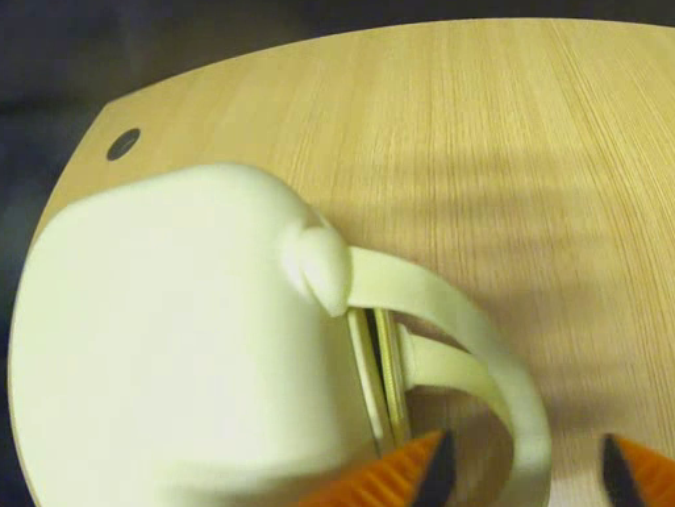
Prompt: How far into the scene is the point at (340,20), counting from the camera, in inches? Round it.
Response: 18

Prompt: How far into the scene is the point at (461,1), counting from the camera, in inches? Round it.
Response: 16

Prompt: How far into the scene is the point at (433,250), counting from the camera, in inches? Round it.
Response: 12

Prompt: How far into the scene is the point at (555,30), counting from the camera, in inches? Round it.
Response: 15

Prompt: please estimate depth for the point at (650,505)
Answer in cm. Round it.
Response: 6

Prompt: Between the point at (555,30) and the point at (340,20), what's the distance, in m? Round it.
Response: 0.27

